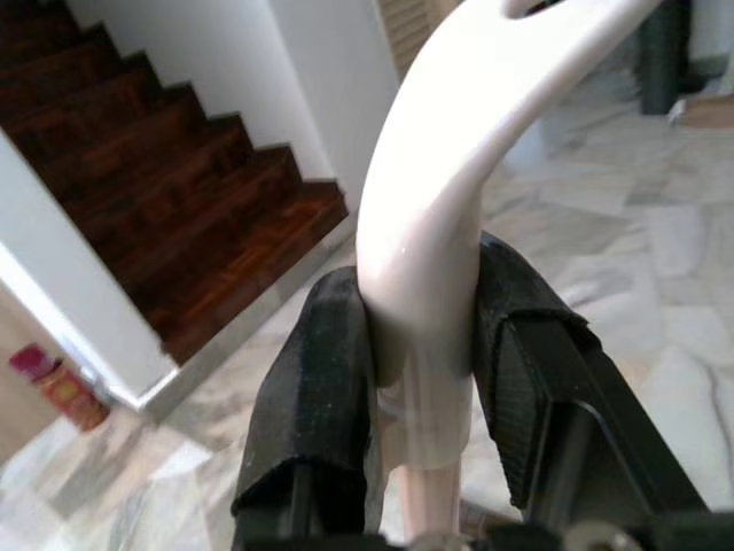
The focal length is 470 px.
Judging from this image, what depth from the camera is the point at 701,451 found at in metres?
0.799

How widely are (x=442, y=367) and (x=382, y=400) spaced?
0.015 m

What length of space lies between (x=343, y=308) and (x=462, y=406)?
40mm

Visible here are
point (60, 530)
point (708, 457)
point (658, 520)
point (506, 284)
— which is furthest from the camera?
point (60, 530)

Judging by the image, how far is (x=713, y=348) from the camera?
3.006 feet

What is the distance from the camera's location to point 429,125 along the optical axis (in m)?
0.062

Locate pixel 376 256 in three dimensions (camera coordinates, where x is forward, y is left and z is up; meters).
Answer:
(0.071, -0.002, 0.002)

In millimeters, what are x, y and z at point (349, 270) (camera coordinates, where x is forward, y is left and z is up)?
(84, 3, 0)

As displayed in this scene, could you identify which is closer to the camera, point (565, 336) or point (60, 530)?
point (565, 336)

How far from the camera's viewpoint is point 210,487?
105.3 centimetres

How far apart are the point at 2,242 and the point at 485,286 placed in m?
1.198

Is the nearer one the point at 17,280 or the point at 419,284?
the point at 419,284

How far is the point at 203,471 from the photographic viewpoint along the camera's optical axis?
1.100 metres

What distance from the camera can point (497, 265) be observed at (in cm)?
7.8

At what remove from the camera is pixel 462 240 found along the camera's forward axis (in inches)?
2.65

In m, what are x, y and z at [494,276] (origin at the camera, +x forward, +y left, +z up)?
(0.075, -0.021, -0.001)

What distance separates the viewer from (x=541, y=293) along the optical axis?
7.2 cm

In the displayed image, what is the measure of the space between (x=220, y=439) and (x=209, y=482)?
0.386ft

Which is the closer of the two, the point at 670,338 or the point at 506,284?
the point at 506,284

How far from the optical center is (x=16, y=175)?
0.978m

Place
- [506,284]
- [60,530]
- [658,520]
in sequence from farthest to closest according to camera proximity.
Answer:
1. [60,530]
2. [506,284]
3. [658,520]

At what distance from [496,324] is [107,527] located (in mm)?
1304

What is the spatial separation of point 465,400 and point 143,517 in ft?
3.974
